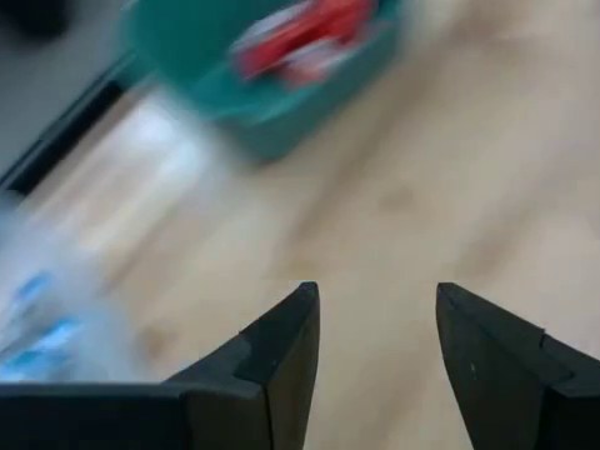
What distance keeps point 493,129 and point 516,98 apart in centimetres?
3.0

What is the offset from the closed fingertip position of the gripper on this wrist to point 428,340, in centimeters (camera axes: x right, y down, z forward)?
(5.3, 4.7, 12.0)

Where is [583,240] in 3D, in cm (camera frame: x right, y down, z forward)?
(16.5, 0.9, 21.9)

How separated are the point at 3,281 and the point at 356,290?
0.29 m

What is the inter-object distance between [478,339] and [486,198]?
0.19 m

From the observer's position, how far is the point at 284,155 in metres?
0.31

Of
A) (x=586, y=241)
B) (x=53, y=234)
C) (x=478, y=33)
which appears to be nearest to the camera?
(x=586, y=241)

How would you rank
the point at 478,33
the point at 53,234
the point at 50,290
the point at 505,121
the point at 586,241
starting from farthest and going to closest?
the point at 53,234 > the point at 50,290 > the point at 478,33 > the point at 505,121 > the point at 586,241

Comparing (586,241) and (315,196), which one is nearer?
(586,241)

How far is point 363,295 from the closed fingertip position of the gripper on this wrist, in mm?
146

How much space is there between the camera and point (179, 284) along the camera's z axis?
29.7 cm

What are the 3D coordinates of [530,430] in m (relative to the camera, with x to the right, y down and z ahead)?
(0.036, 0.032, 0.059)

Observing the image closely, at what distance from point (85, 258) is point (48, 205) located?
0.07 m

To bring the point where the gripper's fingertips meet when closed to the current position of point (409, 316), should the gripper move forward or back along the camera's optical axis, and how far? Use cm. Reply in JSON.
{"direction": "forward", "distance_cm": 12.8}

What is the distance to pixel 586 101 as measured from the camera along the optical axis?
24.9cm

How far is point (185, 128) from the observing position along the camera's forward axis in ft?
1.16

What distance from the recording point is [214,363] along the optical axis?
65 mm

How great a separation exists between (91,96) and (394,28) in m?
0.27

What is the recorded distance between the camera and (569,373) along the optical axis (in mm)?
56

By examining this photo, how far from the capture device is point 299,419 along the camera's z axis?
0.265ft

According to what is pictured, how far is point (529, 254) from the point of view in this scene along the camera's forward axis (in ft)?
0.74

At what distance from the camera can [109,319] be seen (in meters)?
0.29

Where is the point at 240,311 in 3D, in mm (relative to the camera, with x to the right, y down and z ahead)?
(-38, 58, 273)

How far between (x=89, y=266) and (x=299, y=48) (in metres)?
0.23

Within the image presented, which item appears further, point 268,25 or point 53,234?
point 53,234

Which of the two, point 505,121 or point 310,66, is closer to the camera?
point 505,121

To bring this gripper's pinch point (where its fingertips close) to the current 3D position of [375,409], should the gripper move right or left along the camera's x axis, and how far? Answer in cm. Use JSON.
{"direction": "right", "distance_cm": 2.1}
